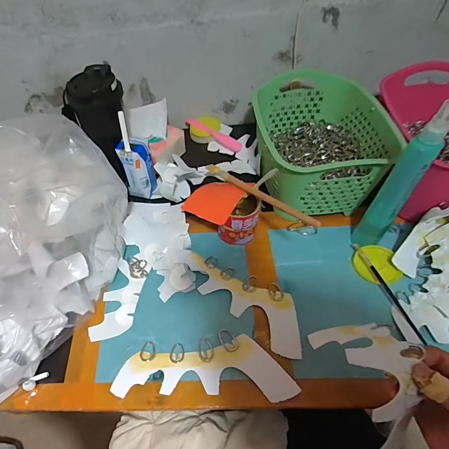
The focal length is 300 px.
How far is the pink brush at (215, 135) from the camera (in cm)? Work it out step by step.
Opposite edges: (187, 118), (240, 151)
True size across the view ≈ 13.3 cm
Apparent size = √((240 − 187)² + (151 − 118)²) = 62 px
Depth = focal length × true size ÷ apparent size = 300 × 13.3 ÷ 62 = 64.4 cm
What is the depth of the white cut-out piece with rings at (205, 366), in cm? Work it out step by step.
Opposite edges: (112, 382), (300, 388)
True size across the view ≈ 24.6 cm
Apparent size = √((300 − 112)² + (388 − 382)²) = 188 px
Depth = focal length × true size ÷ apparent size = 300 × 24.6 ÷ 188 = 39.3 cm
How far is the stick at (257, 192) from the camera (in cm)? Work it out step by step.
Opposite edges: (208, 166), (320, 226)
True size across the view ≈ 18.8 cm
Apparent size = √((320 − 208)² + (226 − 166)²) = 127 px
Depth = focal length × true size ÷ apparent size = 300 × 18.8 ÷ 127 = 44.4 cm
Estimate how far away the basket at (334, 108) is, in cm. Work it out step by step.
Opposite edges: (257, 142), (406, 142)
True size across the view ≈ 26.1 cm
Apparent size = 406 − 257 = 149 px
Depth = focal length × true size ÷ apparent size = 300 × 26.1 ÷ 149 = 52.6 cm
